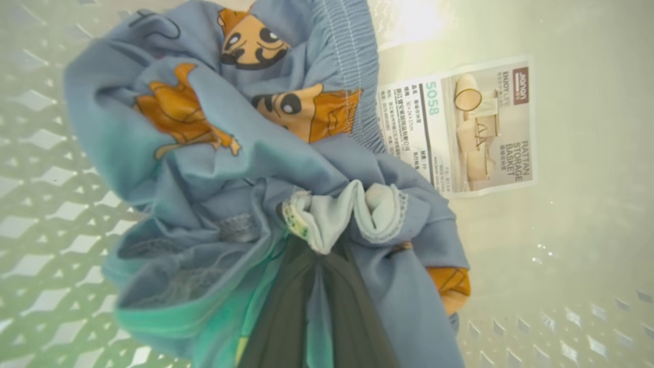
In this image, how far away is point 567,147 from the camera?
0.108 m

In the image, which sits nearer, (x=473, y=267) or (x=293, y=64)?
(x=293, y=64)

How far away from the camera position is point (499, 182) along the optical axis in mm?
115

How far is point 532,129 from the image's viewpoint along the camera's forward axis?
109mm

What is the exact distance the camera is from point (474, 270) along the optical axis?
0.123 m

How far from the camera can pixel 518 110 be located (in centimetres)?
10.8

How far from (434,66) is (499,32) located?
0.097 feet

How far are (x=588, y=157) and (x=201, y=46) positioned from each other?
0.171m

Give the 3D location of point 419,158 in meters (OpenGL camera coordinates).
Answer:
(0.043, 0.010, -0.118)

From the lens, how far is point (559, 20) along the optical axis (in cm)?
9.8

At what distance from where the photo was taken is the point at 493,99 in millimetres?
109

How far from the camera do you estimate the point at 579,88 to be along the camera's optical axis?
103 millimetres

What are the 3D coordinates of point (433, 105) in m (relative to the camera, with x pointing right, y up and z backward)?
(0.048, 0.033, -0.112)

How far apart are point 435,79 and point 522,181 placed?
6.1 centimetres

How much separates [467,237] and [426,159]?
0.044 m

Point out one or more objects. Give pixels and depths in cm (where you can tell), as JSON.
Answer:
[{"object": "sticker", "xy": [460, 127], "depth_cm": 11.3}, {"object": "clothes", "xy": [220, 154]}, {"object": "basket", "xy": [46, 194]}]

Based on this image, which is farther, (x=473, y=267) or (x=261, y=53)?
(x=473, y=267)
